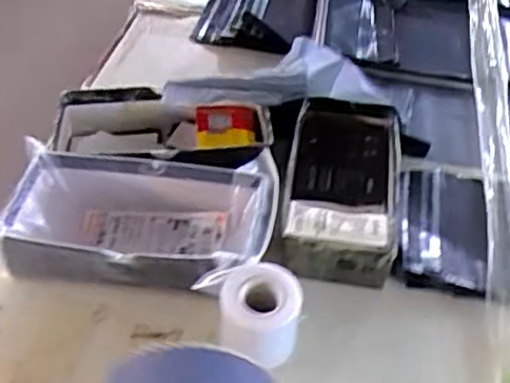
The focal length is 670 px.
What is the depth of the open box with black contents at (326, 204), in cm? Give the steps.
Edge pixels: (331, 99), (331, 281)
Real size ≈ 18.8 cm
Apparent size = 281 - 99 = 182 px
Distance from the camera = focal length × real size / apparent size = 670 × 18.8 / 182 = 69.2 cm
